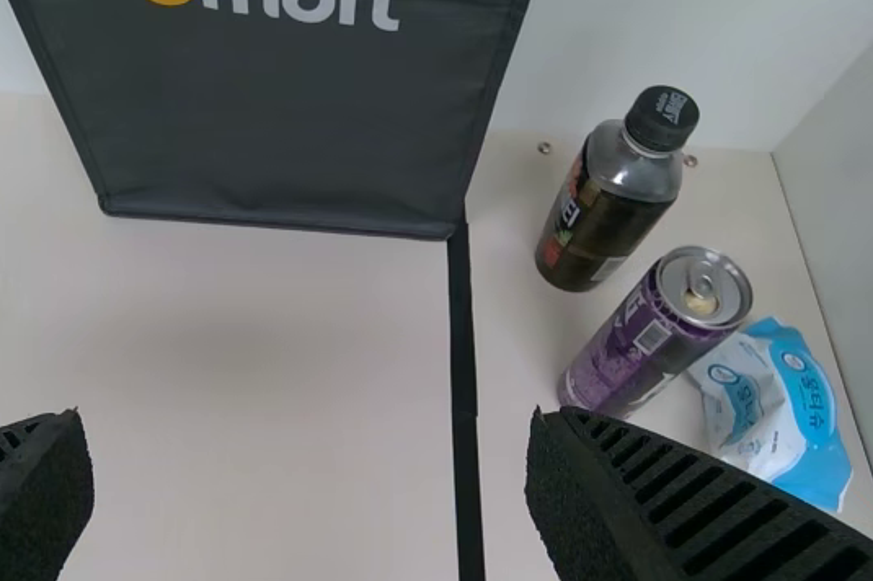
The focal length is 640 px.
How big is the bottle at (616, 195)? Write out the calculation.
Physical size ≈ 16.8 cm
Endpoints: (566, 290), (673, 88)
Size in pixels = sqrt((673 - 566)^2 + (290 - 88)^2) = 229 px
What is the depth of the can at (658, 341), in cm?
36.9
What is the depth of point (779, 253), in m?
0.568
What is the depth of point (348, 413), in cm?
47.0
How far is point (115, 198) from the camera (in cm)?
52.3
